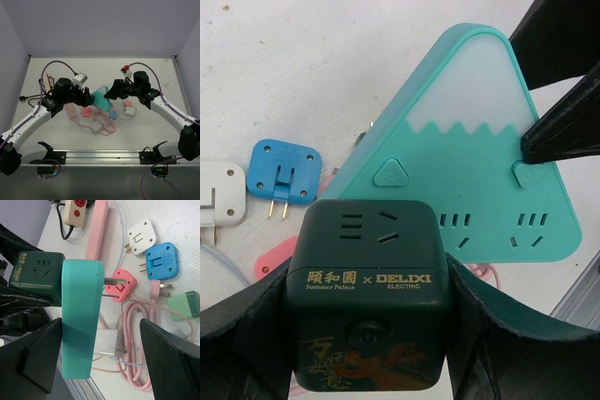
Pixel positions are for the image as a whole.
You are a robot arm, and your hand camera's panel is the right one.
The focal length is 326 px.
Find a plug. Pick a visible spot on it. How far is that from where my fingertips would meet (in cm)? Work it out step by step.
Where the fingertips would meet: pixel (374, 256), depth: about 14.8 cm
Plug: pixel (362, 300), depth: about 9.7 cm
Ahead = object depth - fingertip depth = 9.7 - 14.8 = -5.1 cm
Right of the fingertips: about -0.1 cm
Down from the fingertips: about 0.5 cm
Distance = sqrt(ahead^2 + right^2 + down^2) = sqrt((-5.1)^2 + (-0.1)^2 + 0.5^2) = 5.1 cm
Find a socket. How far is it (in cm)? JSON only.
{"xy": [470, 158], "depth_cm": 14.4}
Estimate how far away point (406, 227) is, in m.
0.123
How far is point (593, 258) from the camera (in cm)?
43.2
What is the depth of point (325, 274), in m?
0.103
